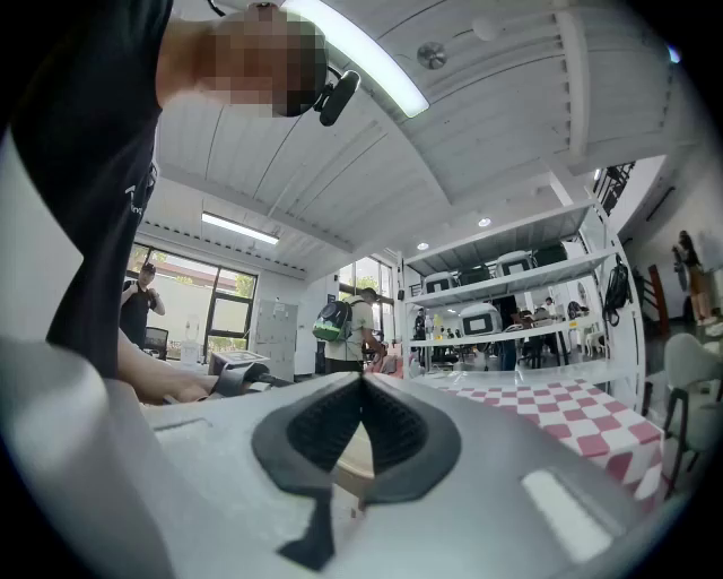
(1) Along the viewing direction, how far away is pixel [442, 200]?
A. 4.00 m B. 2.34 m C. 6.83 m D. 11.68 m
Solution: B
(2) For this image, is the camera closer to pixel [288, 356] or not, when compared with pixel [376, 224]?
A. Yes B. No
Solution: B
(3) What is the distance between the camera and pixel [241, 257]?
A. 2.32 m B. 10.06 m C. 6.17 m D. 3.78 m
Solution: D
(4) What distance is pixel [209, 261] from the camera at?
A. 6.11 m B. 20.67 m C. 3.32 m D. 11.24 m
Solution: C
